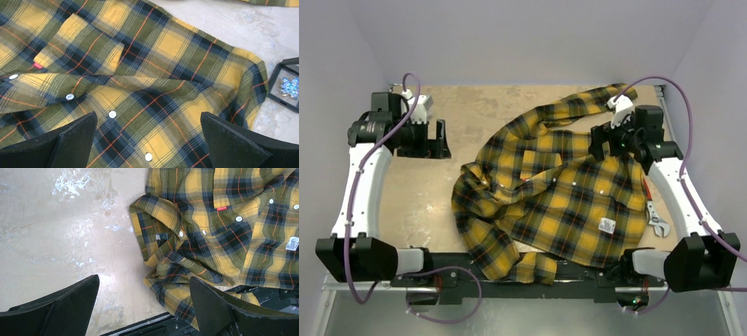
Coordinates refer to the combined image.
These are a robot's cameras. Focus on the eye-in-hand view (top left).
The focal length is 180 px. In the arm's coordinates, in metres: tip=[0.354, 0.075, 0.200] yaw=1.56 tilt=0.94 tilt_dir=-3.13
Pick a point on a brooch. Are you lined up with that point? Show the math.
Brooch: at (292, 87)
Where the gripper would land if lowered vertically: (151, 111)
Offset right in the picture: about 0.255 m
Offset up in the picture: about 0.040 m
Picture right, in the arm's axes = (cos(yaw), sin(yaw)) = (cos(1.56), sin(1.56)) = (0.011, 1.000)
Picture up, in the arm's axes = (-sin(yaw), cos(yaw)) = (-1.000, 0.011)
Move = offset right * picture right + offset up * picture up = 0.255 * (0.011, 1.000) + 0.040 * (-1.000, 0.011) = (-0.037, 0.255) m
Goal = tip + move = (0.354, 0.075) + (-0.037, 0.255) = (0.317, 0.330) m
Distance to move = sqrt((-0.037)^2 + 0.255^2) = 0.258 m
Lined up (within 0.02 m)? 0.258 >= 0.02, so no
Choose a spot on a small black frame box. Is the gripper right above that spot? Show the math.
Small black frame box: at (277, 98)
Where the gripper would land if lowered vertically: (151, 111)
Offset right in the picture: about 0.226 m
Offset up in the picture: about 0.022 m
Picture right, in the arm's axes = (cos(yaw), sin(yaw)) = (cos(1.56), sin(1.56)) = (0.011, 1.000)
Picture up, in the arm's axes = (-sin(yaw), cos(yaw)) = (-1.000, 0.011)
Move = offset right * picture right + offset up * picture up = 0.226 * (0.011, 1.000) + 0.022 * (-1.000, 0.011) = (-0.020, 0.226) m
Goal = tip + move = (0.354, 0.075) + (-0.020, 0.226) = (0.334, 0.301) m
Distance to move = sqrt((-0.020)^2 + 0.226^2) = 0.227 m
Lined up (within 0.02 m)? 0.227 >= 0.02, so no
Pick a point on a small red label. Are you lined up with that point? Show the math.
Small red label: at (38, 66)
Where the gripper would land if lowered vertically: (151, 111)
Offset right in the picture: about -0.216 m
Offset up in the picture: about 0.085 m
Picture right, in the arm's axes = (cos(yaw), sin(yaw)) = (cos(1.56), sin(1.56)) = (0.011, 1.000)
Picture up, in the arm's axes = (-sin(yaw), cos(yaw)) = (-1.000, 0.011)
Move = offset right * picture right + offset up * picture up = -0.216 * (0.011, 1.000) + 0.085 * (-1.000, 0.011) = (-0.087, -0.215) m
Goal = tip + move = (0.354, 0.075) + (-0.087, -0.215) = (0.267, -0.140) m
Distance to move = sqrt((-0.087)^2 + (-0.215)^2) = 0.232 m
Lined up (within 0.02 m)? 0.232 >= 0.02, so no
